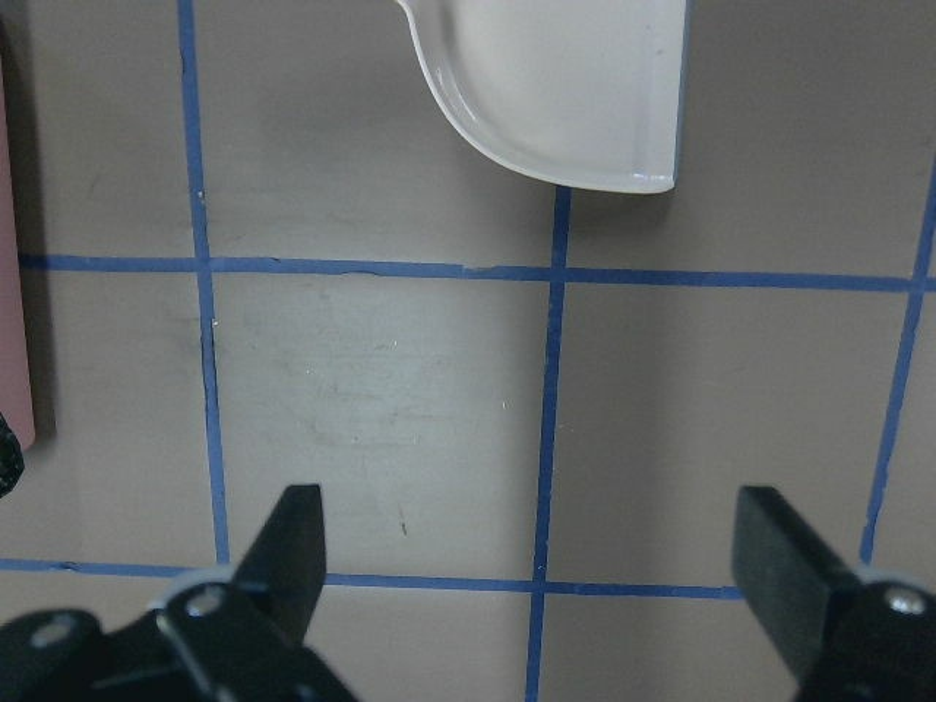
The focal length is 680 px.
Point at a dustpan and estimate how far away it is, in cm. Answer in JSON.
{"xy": [560, 88], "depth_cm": 41.3}
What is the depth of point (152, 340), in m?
0.440
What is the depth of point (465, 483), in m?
0.467
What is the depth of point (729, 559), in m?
0.485
